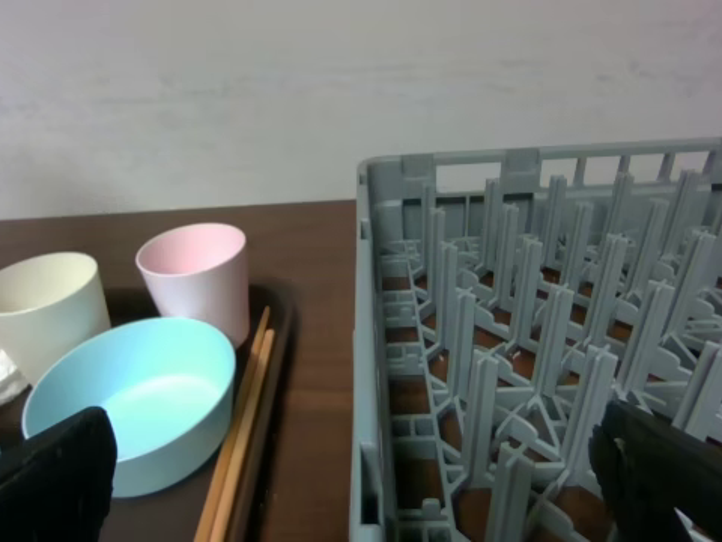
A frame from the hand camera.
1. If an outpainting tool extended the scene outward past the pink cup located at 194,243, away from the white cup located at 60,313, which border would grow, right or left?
Right
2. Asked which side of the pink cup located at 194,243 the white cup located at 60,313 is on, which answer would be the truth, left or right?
Left
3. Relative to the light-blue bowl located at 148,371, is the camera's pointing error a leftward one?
No
